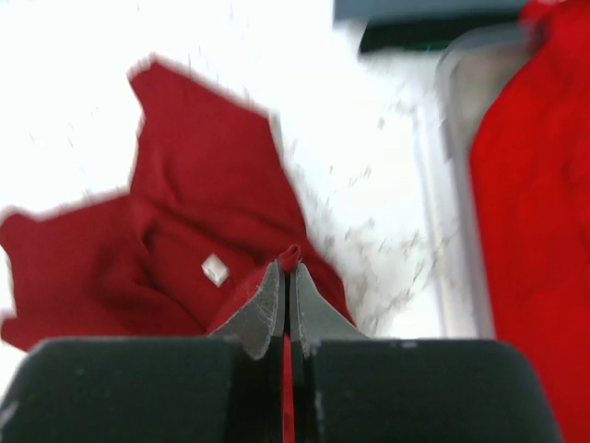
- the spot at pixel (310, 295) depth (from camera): 4.2 inches
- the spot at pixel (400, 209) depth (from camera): 15.4 inches
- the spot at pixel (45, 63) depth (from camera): 21.3 inches
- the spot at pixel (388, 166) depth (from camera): 15.9 inches
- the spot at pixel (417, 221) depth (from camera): 15.2 inches
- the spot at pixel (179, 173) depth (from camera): 17.3 inches
